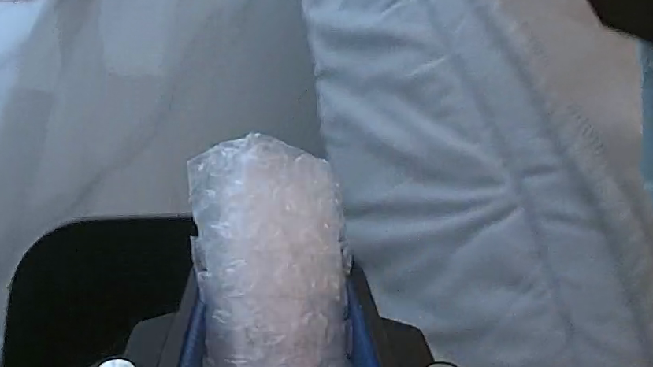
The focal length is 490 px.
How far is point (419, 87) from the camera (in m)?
0.306
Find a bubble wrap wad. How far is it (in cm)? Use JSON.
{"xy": [269, 268], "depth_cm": 10.3}
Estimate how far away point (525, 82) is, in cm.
23.0
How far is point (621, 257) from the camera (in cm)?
16.9
